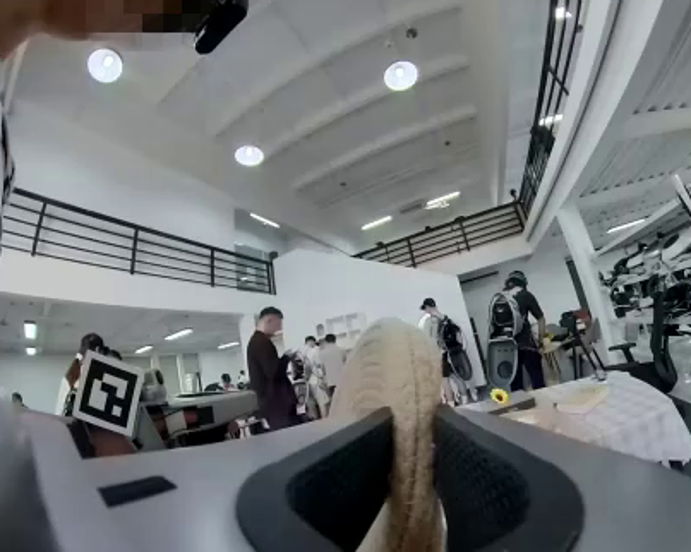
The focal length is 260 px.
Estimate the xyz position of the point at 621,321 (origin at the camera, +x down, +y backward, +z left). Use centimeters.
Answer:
(51.7, -181.0, -299.5)

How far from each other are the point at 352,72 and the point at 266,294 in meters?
4.83

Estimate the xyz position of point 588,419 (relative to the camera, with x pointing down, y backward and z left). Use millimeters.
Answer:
(524, -579, -824)

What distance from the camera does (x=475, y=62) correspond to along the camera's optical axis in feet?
12.69

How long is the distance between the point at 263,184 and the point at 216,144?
1569mm

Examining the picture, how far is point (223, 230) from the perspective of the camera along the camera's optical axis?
5752 millimetres

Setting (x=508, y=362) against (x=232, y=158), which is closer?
(x=508, y=362)

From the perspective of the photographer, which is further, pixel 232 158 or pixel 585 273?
pixel 232 158

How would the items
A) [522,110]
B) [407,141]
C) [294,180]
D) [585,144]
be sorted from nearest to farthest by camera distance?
[585,144] < [522,110] < [407,141] < [294,180]

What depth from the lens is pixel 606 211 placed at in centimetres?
332.6

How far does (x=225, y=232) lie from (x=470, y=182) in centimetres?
738.6

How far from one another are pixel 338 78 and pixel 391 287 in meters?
4.25

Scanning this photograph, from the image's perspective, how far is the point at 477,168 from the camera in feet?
23.29

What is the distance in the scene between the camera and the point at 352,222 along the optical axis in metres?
9.49

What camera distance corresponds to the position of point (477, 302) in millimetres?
5716

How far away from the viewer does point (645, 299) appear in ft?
4.78

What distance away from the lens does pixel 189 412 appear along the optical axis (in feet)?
0.82

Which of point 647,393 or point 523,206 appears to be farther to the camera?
point 523,206

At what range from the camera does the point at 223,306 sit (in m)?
5.00

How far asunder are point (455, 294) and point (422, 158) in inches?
176.72

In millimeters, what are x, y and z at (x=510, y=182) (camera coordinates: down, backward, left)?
(-2993, -6668, -4942)

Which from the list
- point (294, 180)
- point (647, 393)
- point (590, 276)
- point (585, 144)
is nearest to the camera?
point (647, 393)

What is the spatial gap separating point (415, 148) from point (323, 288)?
14.597 ft
